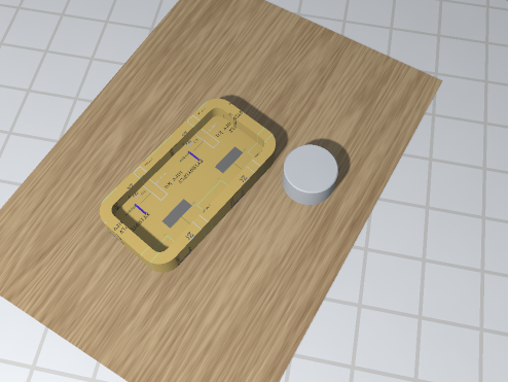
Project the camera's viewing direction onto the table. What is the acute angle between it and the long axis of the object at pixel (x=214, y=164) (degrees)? 40
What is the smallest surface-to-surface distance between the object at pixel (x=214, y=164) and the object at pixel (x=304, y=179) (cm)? 1.0
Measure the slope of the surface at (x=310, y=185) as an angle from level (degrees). 1
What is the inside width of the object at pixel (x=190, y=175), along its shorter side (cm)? 4.7
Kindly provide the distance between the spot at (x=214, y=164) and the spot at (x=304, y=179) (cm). 6.4
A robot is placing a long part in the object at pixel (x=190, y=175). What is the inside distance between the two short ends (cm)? 10.4
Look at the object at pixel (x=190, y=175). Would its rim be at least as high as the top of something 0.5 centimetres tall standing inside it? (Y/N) Y
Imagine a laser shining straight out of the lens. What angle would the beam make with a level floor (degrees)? 66
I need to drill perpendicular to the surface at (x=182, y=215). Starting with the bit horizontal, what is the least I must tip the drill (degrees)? 90
